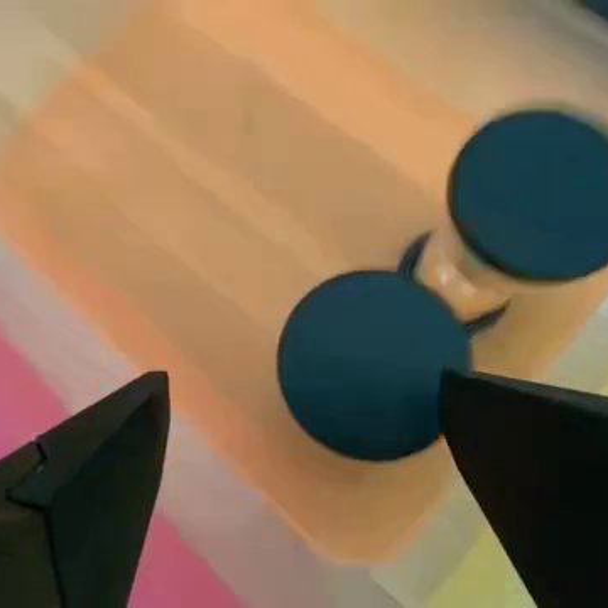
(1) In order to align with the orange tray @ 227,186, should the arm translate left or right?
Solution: left
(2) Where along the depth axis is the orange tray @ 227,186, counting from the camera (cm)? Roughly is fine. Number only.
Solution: 25
